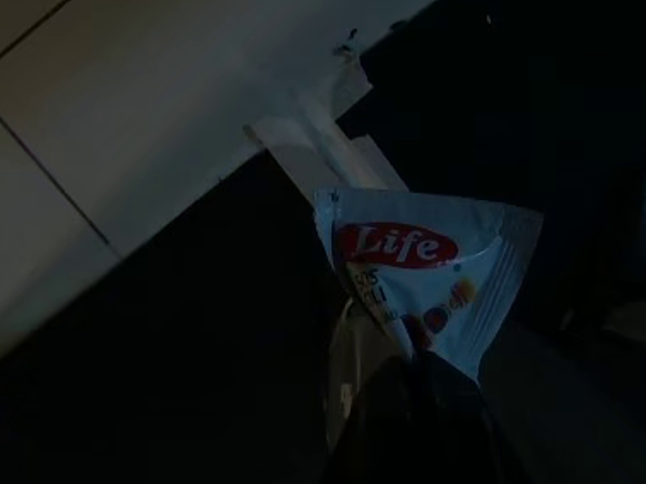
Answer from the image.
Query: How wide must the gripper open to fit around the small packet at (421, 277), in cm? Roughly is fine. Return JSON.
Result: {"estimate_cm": 4}
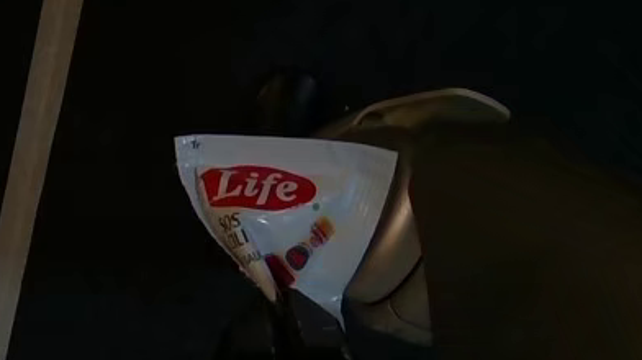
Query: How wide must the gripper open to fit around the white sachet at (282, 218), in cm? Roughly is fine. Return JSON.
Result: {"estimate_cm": 4}
